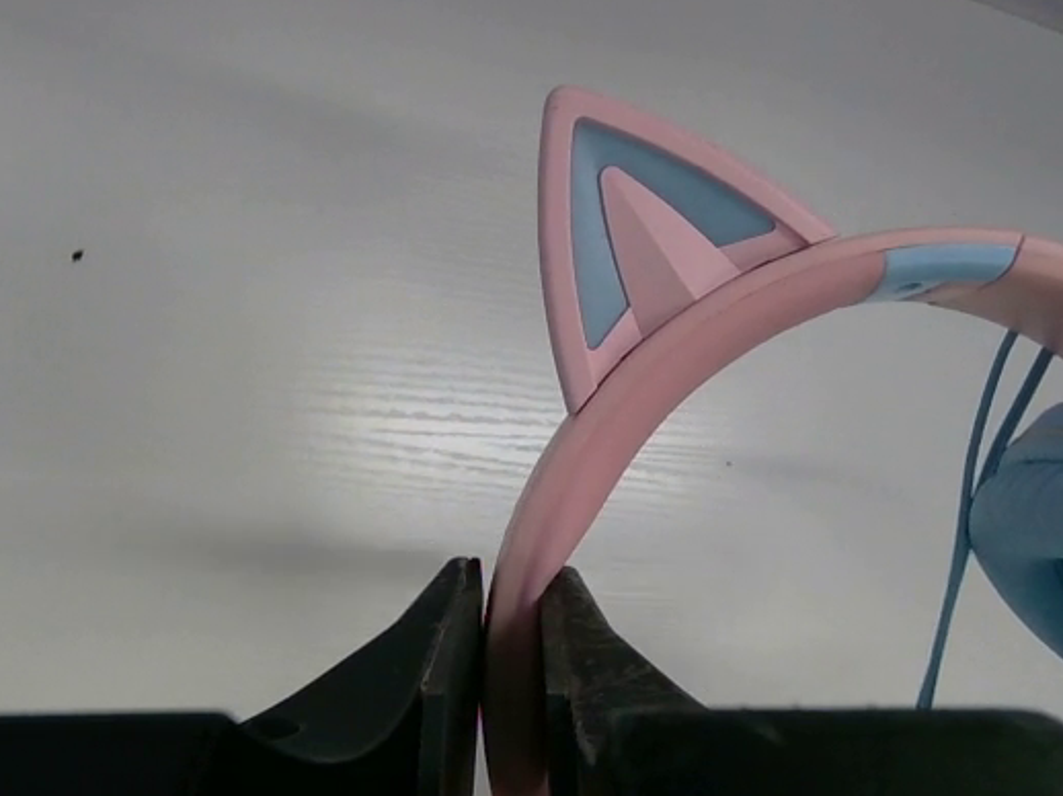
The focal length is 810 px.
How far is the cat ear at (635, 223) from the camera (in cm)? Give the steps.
True span ≈ 3.7 cm
Opposite edges: (550, 99), (690, 304)
Span in pixels = √((690 − 550)² + (304 − 99)²) = 248 px
Depth = focal length × true span ÷ span in pixels = 810 × 3.7 ÷ 248 = 12.1 cm
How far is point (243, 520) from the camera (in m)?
0.31
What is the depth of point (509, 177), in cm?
36.4
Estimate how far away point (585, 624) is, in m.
0.11
